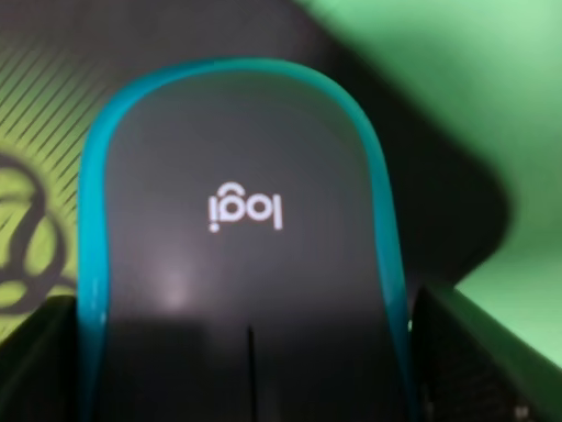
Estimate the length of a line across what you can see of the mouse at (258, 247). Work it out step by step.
Physical size: about 5.1 cm
Endpoints: (78, 247), (398, 247)
Apparent size = 398 - 78 = 320 px
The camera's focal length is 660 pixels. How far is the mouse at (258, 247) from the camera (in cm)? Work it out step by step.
Distance from the camera = focal length * physical size / apparent size = 660 * 5.1 / 320 = 10.5 cm
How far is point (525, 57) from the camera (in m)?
0.200
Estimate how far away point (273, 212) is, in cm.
10.1
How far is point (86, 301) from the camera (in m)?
0.101
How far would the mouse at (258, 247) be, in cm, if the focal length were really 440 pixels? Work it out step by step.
Distance from the camera = focal length * physical size / apparent size = 440 * 5.1 / 320 = 7.0 cm
